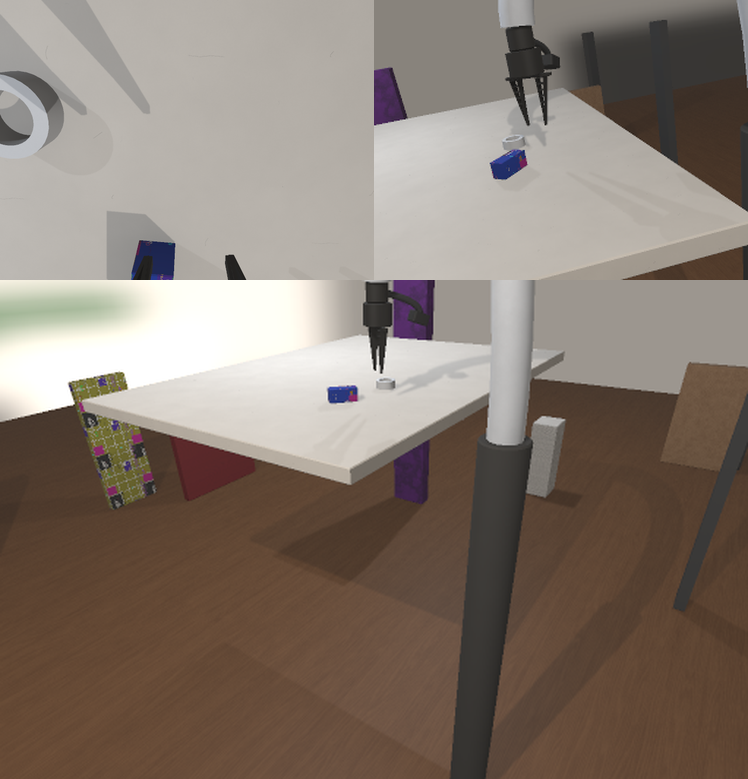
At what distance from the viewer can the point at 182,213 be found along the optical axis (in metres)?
0.18

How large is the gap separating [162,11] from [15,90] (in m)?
0.09

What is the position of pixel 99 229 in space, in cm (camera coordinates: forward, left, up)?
(18.7, 6.6, -6.8)

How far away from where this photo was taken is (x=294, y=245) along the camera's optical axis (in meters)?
0.19

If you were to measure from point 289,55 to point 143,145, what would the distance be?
10.5 centimetres

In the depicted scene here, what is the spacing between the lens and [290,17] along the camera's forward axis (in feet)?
0.46

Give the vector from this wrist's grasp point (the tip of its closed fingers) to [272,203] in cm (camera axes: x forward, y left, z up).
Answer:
(6.4, -6.1, 1.0)

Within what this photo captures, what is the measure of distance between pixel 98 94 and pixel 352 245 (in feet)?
0.72

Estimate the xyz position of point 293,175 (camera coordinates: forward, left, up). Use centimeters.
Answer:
(17.3, -7.4, -2.5)

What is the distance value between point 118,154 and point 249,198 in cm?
9.7

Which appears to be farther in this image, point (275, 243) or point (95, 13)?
point (275, 243)

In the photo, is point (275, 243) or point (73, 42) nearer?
point (73, 42)

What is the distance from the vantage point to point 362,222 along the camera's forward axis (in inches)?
7.36

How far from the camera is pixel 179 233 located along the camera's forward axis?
18.9 cm

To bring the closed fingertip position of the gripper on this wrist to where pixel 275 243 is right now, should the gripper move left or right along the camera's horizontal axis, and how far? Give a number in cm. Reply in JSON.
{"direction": "right", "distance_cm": 6.8}

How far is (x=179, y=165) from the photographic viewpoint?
0.17m

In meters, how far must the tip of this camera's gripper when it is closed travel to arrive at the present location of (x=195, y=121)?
0.08

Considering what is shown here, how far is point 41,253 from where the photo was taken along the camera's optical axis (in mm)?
194

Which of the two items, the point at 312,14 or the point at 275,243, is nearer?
the point at 312,14

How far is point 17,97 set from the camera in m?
0.15

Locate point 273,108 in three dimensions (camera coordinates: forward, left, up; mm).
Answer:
(157, -55, 20)

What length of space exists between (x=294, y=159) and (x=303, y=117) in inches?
1.16

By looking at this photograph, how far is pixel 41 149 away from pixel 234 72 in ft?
0.44

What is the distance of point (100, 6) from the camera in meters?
0.14
